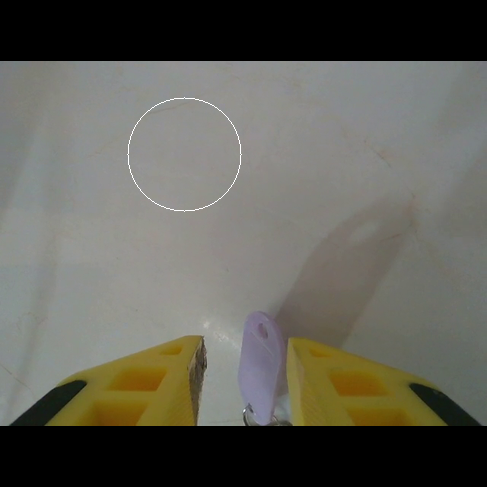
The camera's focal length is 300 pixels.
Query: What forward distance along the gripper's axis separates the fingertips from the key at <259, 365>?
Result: 1.4 centimeters
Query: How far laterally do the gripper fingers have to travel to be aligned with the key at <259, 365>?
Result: right by 0.6 centimeters
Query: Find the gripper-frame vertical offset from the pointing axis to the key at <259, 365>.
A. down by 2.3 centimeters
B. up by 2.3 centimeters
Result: A
